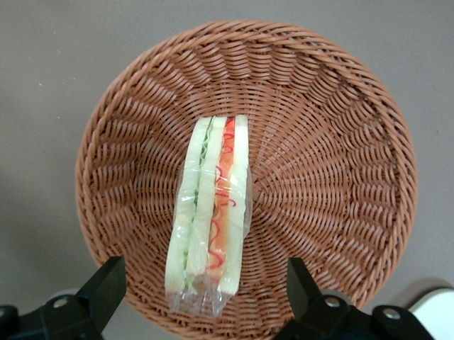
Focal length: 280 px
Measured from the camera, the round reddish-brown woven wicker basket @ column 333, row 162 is 270 millimeters away.
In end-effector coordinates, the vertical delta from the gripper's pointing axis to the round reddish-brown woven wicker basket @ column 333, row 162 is 45 millimeters up.
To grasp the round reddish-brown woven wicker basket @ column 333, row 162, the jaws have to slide right.
